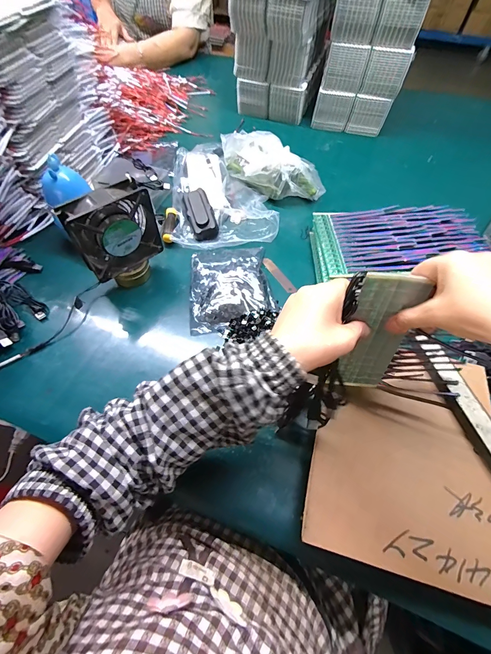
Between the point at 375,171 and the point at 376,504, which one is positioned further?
the point at 375,171

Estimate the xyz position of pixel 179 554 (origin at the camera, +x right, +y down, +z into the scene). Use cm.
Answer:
(-7.3, 25.2, 32.2)

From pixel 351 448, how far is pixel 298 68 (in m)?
0.85

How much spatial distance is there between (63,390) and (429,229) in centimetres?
65.3

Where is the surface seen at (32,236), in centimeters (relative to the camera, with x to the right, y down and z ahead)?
(-42.1, -17.9, 57.5)

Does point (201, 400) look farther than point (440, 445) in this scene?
No

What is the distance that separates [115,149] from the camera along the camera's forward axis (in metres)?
0.71

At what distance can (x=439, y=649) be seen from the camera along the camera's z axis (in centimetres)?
72.3

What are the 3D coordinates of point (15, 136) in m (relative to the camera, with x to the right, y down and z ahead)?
(-0.381, -0.315, 0.483)

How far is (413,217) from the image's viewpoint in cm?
54.6

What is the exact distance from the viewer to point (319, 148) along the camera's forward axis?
2.466 ft

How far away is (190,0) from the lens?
91.5 cm

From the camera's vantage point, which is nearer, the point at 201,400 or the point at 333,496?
the point at 201,400

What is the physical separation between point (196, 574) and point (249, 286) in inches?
14.79

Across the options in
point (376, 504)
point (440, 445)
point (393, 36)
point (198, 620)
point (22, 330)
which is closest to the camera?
point (198, 620)

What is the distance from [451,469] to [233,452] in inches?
10.03

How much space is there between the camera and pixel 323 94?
750 millimetres

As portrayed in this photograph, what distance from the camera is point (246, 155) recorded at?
0.60 metres

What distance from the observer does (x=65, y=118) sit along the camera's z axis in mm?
564

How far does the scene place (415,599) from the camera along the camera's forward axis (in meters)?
0.34

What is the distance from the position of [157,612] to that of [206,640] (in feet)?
0.14

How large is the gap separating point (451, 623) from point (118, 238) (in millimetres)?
620

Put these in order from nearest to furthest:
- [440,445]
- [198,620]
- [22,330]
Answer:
1. [198,620]
2. [440,445]
3. [22,330]
